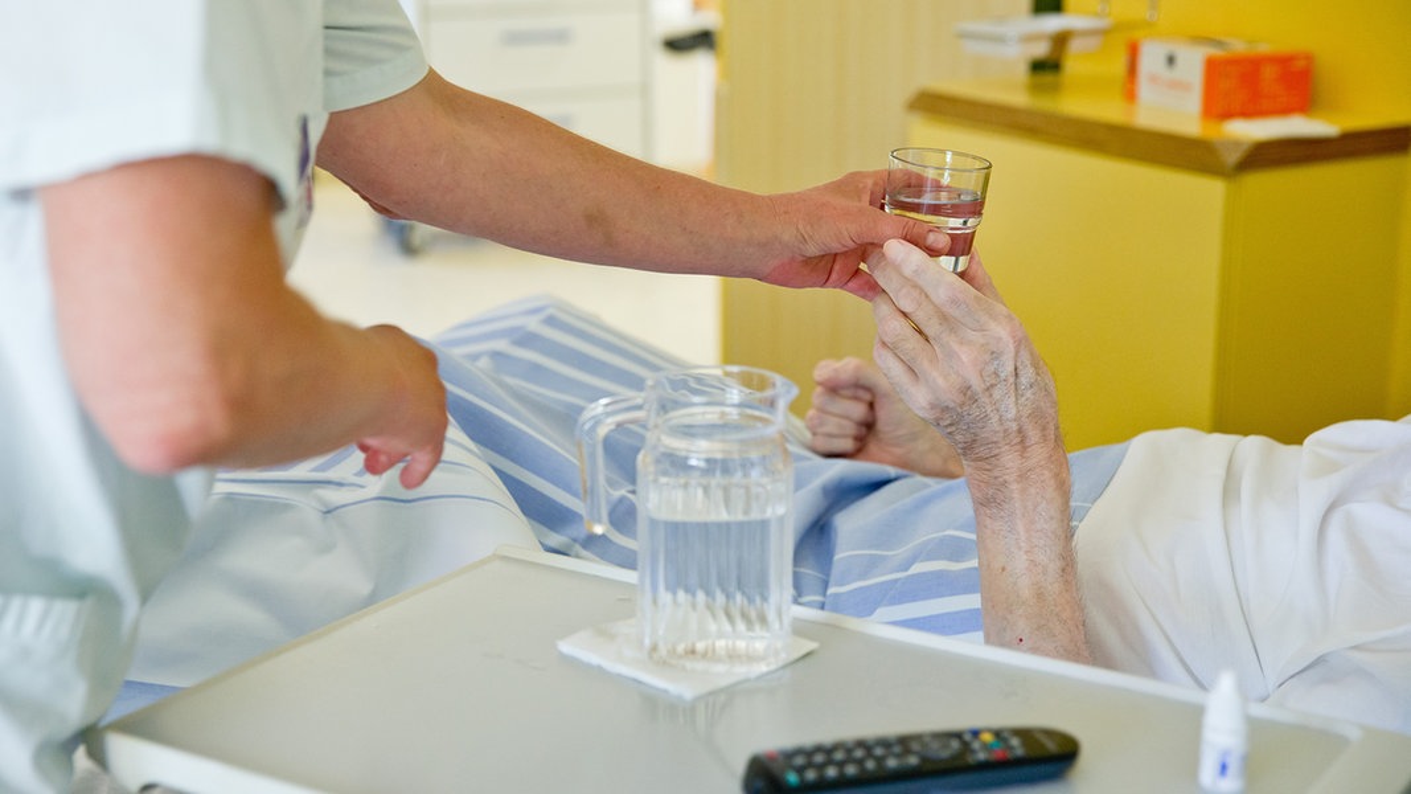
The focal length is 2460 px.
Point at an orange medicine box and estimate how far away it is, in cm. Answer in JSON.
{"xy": [1218, 77], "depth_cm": 310.0}
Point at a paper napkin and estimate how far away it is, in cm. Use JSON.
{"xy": [660, 675], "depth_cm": 158.0}
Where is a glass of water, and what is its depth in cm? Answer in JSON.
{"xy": [940, 195], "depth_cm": 200.4}
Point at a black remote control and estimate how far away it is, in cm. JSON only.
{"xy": [917, 761], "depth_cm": 144.6}
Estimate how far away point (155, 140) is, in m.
1.342
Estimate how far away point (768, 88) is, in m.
3.978
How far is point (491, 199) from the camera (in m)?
1.894
